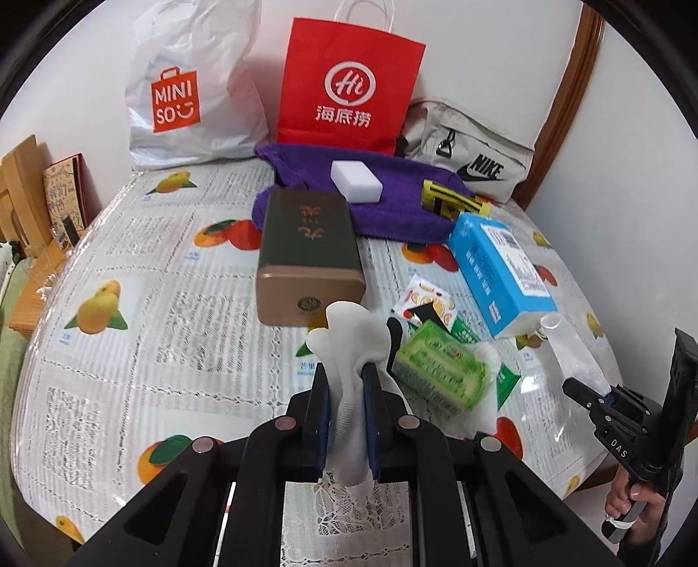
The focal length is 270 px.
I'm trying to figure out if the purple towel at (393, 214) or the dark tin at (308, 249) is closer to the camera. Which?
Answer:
The dark tin.
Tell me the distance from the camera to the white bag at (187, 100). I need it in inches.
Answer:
Roughly 9.9 inches.
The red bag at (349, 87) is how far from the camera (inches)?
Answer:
Roughly 13.6 inches.
